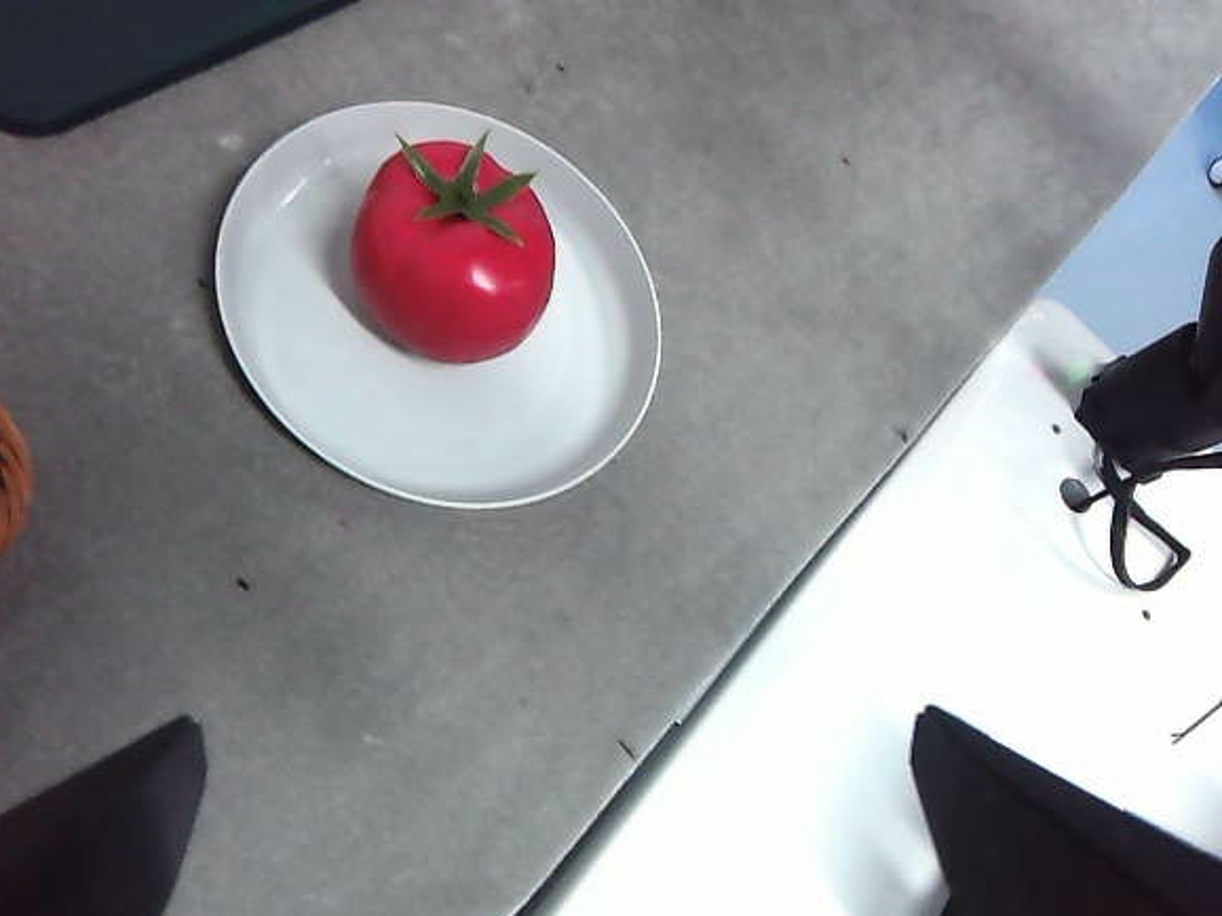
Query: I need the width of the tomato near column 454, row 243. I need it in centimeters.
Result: roughly 7.7 centimeters
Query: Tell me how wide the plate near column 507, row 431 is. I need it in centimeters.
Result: roughly 18.8 centimeters
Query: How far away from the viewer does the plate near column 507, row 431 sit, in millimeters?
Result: roughly 403 millimeters
